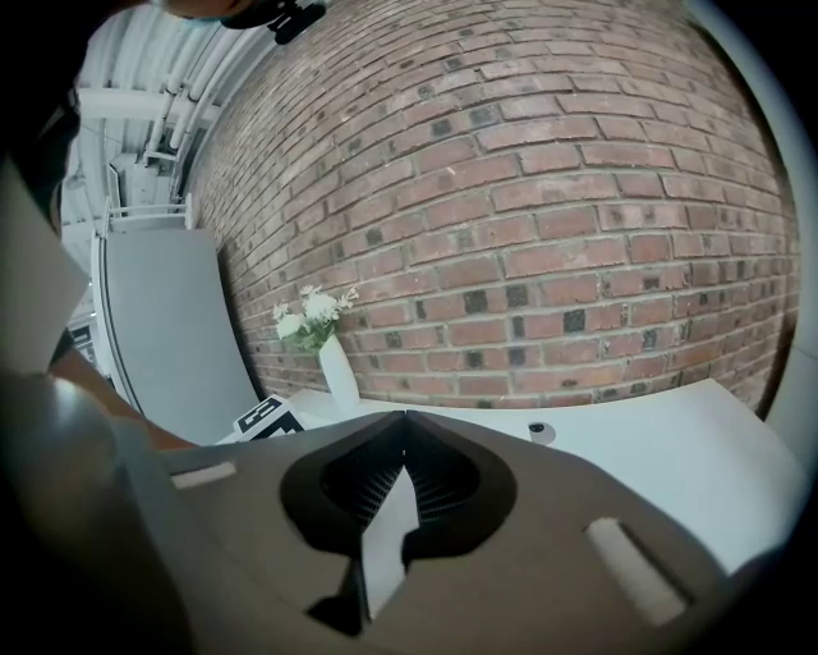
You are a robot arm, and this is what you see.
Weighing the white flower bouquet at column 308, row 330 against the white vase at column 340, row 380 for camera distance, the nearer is the white flower bouquet.
